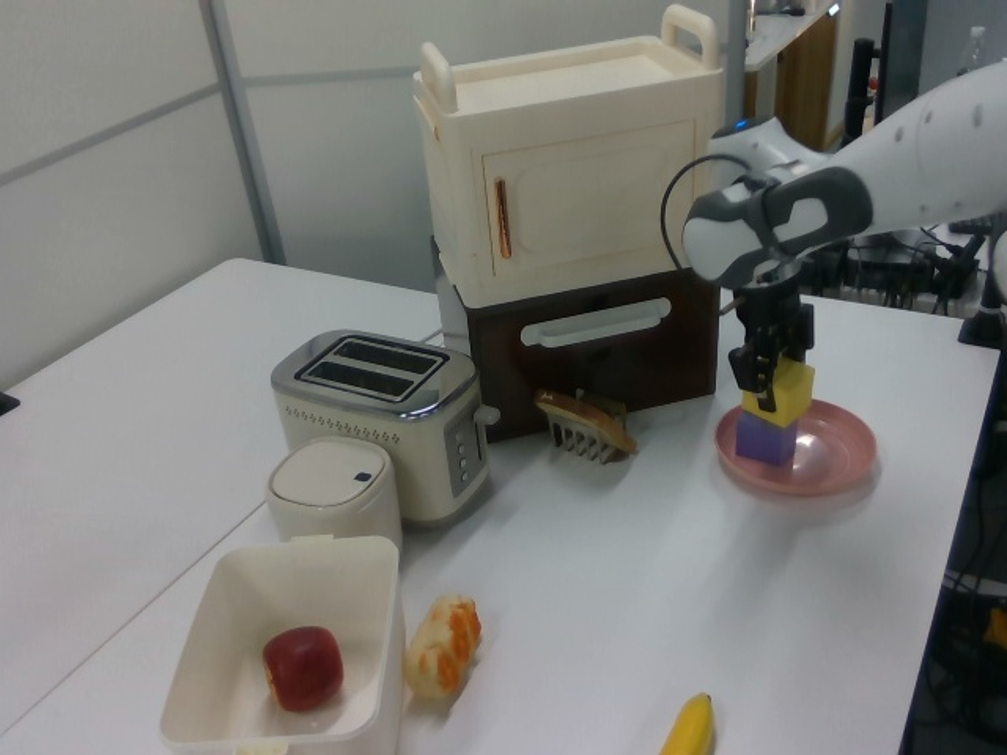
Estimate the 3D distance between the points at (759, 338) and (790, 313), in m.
0.046
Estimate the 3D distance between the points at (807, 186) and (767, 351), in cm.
35.9
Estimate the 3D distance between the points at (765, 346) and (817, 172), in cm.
35.8
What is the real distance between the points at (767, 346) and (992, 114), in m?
0.500
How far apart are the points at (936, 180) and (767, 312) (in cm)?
39.4
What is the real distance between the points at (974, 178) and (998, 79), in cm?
6.9
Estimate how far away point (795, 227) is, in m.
0.848
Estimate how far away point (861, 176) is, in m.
0.782
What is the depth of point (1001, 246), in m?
0.627
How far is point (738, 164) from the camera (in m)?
1.027
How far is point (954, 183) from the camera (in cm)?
71.5
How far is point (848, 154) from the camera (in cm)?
79.4
